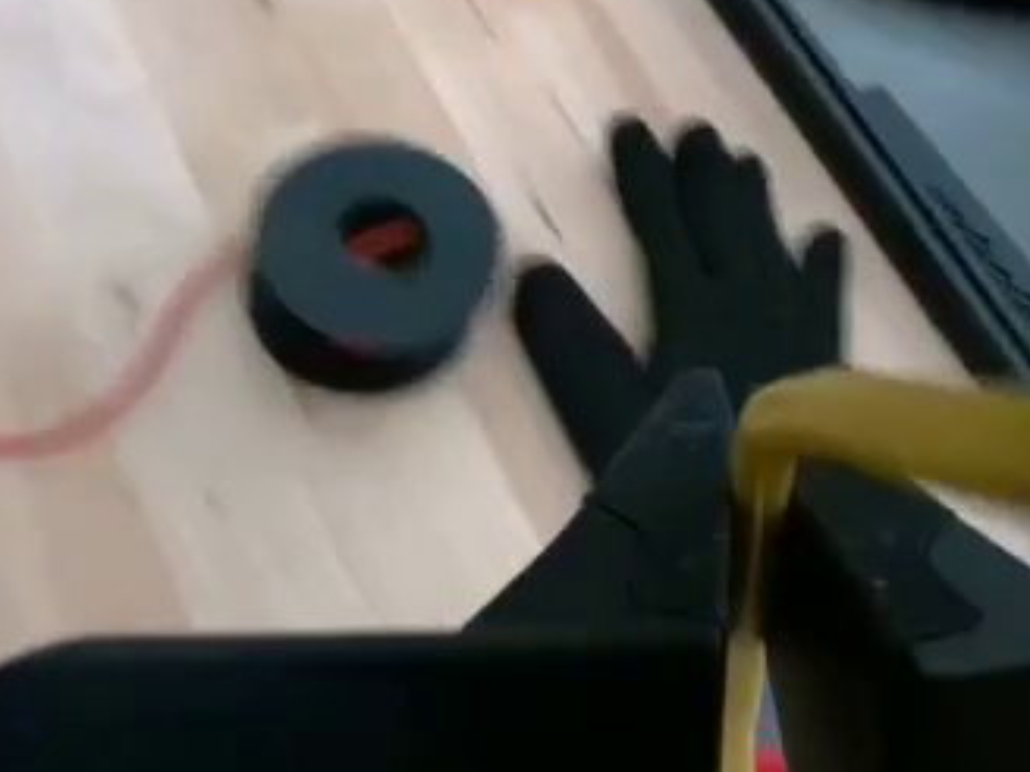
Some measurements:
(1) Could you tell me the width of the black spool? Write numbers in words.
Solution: Six centimetres.
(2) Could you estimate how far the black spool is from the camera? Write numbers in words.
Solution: Twenty-eight centimetres.
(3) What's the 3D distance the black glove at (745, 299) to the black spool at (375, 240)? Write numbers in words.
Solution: Twelve centimetres.
